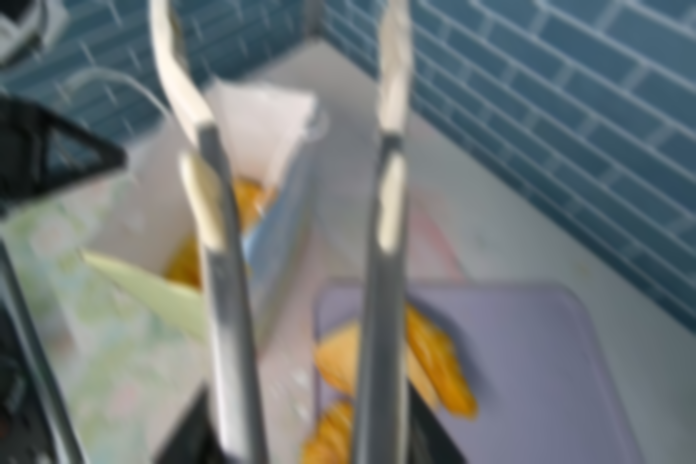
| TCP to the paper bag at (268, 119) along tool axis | 31.6 cm. |
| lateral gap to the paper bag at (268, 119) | Left by 3.1 cm. |
